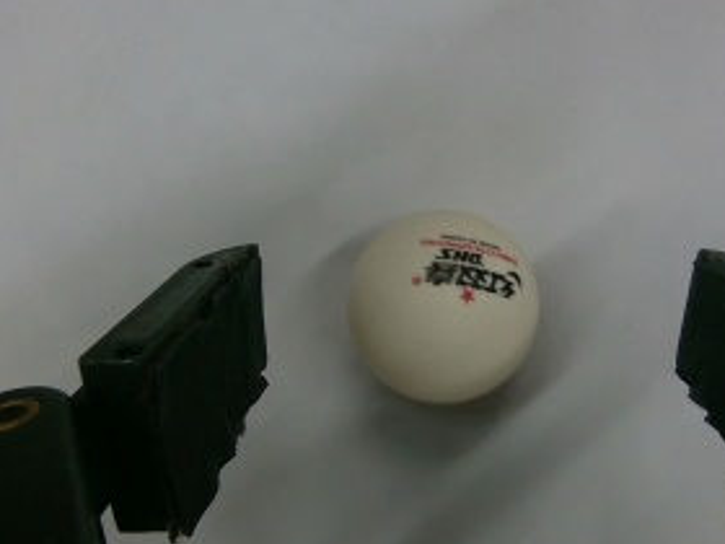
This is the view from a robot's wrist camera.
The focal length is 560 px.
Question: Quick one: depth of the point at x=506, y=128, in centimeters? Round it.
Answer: 14 cm.

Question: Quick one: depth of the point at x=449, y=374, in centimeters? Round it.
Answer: 10 cm.

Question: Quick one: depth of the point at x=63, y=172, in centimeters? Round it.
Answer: 16 cm.

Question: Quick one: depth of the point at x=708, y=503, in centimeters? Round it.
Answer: 12 cm.

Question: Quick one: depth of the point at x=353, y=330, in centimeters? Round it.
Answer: 11 cm.

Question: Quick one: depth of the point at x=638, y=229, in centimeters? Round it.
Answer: 13 cm.

